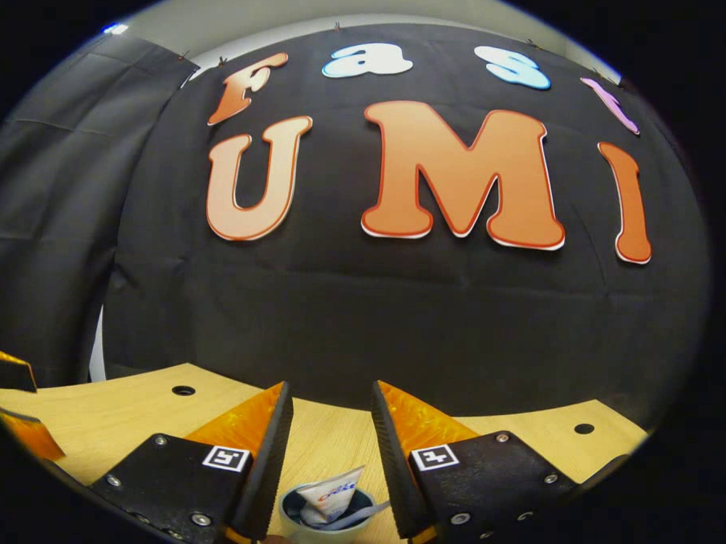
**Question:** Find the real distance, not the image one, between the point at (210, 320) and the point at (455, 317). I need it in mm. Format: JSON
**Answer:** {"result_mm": 532}

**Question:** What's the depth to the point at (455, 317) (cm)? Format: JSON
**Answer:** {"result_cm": 40.5}

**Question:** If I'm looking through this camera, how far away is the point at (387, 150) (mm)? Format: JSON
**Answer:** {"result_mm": 412}

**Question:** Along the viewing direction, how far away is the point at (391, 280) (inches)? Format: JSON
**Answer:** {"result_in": 16.9}

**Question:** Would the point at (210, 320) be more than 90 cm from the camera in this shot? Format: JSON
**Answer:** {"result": false}

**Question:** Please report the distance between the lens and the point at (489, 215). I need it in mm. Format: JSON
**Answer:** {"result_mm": 378}

